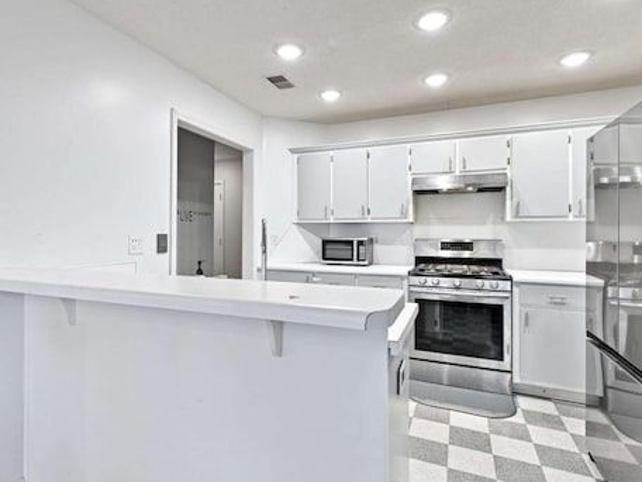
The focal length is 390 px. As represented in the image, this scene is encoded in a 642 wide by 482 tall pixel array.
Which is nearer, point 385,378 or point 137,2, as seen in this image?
point 385,378

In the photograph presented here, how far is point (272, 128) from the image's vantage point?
13.2ft

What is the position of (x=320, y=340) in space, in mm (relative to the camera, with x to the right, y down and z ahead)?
(-7, 307, 1201)

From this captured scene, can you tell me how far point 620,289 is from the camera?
1.78m

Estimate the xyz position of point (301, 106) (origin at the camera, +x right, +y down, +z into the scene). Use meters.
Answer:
(-0.20, -1.30, 3.74)

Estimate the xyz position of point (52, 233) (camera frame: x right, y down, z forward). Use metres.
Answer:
(-1.34, -0.04, 1.84)

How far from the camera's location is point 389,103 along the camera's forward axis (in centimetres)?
370

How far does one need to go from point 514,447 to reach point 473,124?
2751 mm

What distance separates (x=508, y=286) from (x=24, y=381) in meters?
3.16

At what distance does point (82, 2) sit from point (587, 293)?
312cm

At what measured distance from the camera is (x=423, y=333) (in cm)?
333

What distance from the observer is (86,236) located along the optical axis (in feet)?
6.66

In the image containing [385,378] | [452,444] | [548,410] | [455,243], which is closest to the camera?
[385,378]

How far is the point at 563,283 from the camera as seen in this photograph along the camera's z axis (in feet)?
9.76

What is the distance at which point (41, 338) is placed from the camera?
1689 mm

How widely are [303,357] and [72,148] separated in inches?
66.1

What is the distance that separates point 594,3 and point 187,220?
342cm

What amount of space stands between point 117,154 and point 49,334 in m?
1.10

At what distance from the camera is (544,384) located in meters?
3.03

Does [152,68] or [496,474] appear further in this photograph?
[152,68]

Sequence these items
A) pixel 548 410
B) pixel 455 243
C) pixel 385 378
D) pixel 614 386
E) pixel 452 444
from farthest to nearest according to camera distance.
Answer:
pixel 455 243 > pixel 548 410 > pixel 452 444 > pixel 614 386 > pixel 385 378

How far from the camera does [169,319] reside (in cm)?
139

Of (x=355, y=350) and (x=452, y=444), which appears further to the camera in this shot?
(x=452, y=444)
